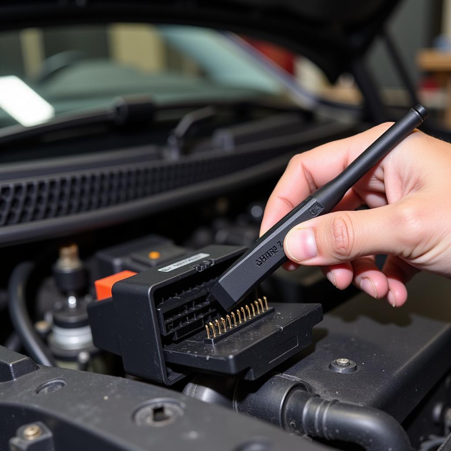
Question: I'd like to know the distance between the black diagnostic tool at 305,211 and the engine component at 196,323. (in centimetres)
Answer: 8.8

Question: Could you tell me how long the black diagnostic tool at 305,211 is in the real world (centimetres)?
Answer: 15.9

